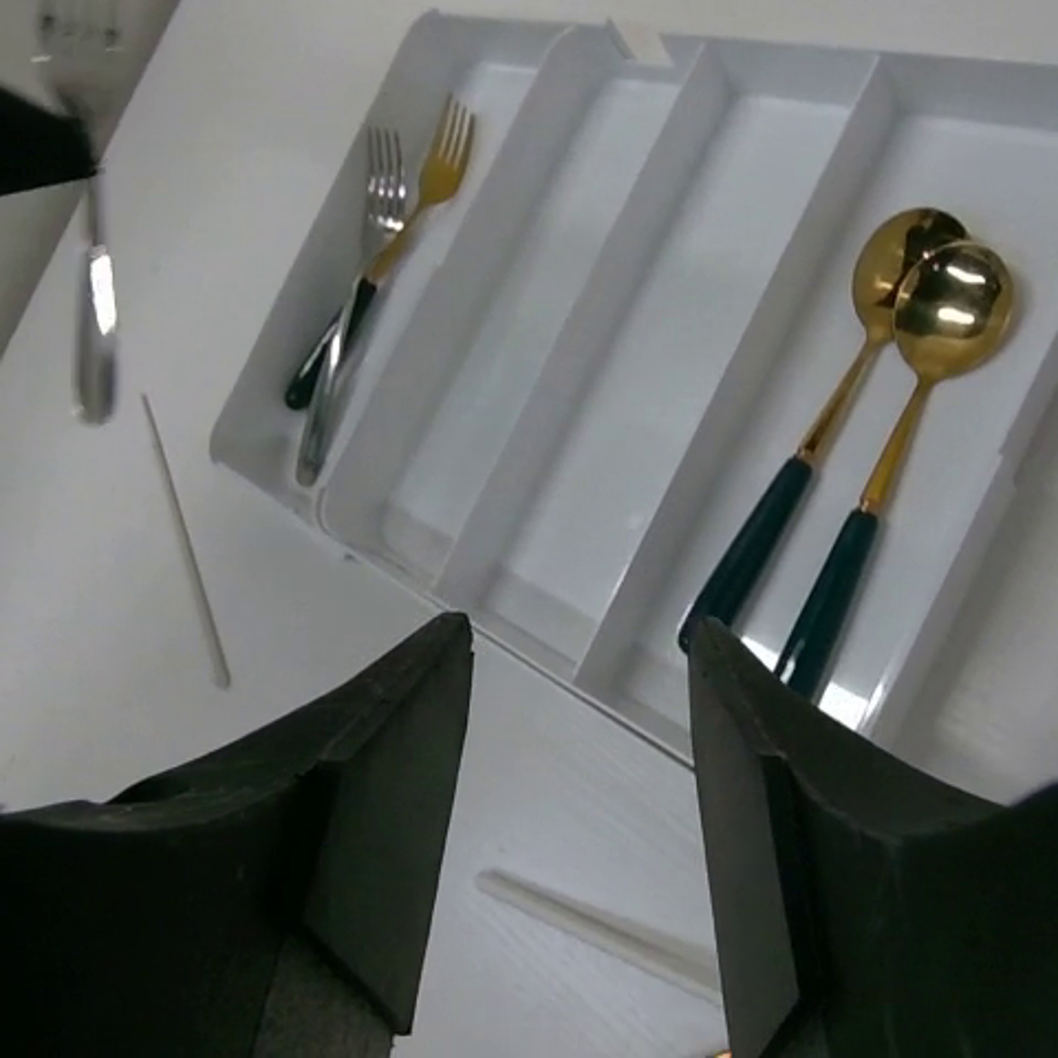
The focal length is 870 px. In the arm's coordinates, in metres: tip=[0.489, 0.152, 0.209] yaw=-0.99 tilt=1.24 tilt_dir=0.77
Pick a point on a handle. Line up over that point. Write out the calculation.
Handle: pixel (730, 585)
Going straight down, the gripper lands at: (849, 724)
Error right in the image ≈ -0.035 m
Error up in the image ≈ 0.051 m
Image right, in the arm's axes = (cos(yaw), sin(yaw)) = (cos(-0.99), sin(-0.99)) = (0.549, -0.836)
Image up, in the arm's axes = (-sin(yaw), cos(yaw)) = (0.836, 0.549)
Move = error right × image right + error up × image up = -0.035 × (0.549, -0.836) + 0.051 × (0.836, 0.549) = (0.023, 0.057) m
New position = tip + move = (0.489, 0.152) + (0.023, 0.057) = (0.512, 0.209) m
Length of the move = √(0.023² + 0.057²) = 0.061 m
Lined up before the move (within 0.02 m)? 0.061 ≥ 0.02, so no
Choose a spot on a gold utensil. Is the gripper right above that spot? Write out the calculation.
Gold utensil: pixel (911, 232)
Going straight down, the gripper lands at: (849, 724)
Error right in the image ≈ 0.045 m
Error up in the image ≈ 0.168 m
Image right, in the arm's axes = (cos(yaw), sin(yaw)) = (cos(-0.99), sin(-0.99)) = (0.549, -0.836)
Image up, in the arm's axes = (-sin(yaw), cos(yaw)) = (0.836, 0.549)
Move = error right × image right + error up × image up = 0.045 × (0.549, -0.836) + 0.168 × (0.836, 0.549) = (0.165, 0.055) m
New position = tip + move = (0.489, 0.152) + (0.165, 0.055) = (0.654, 0.207) m
Length of the move = √(0.165² + 0.055²) = 0.174 m
Lined up (within 0.02 m)? 0.174 ≥ 0.02, so no
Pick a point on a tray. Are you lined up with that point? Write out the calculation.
Tray: pixel (613, 331)
Going straight down, the gripper lands at: (849, 724)
Error right in the image ≈ -0.088 m
Error up in the image ≈ 0.175 m
Image right, in the arm's axes = (cos(yaw), sin(yaw)) = (cos(-0.99), sin(-0.99)) = (0.549, -0.836)
Image up, in the arm's axes = (-sin(yaw), cos(yaw)) = (0.836, 0.549)
Move = error right × image right + error up × image up = -0.088 × (0.549, -0.836) + 0.175 × (0.836, 0.549) = (0.098, 0.170) m
New position = tip + move = (0.489, 0.152) + (0.098, 0.170) = (0.587, 0.322) m
Length of the move = √(0.098² + 0.170²) = 0.196 m
Lined up (within 0.02 m)? 0.196 ≥ 0.02, so no
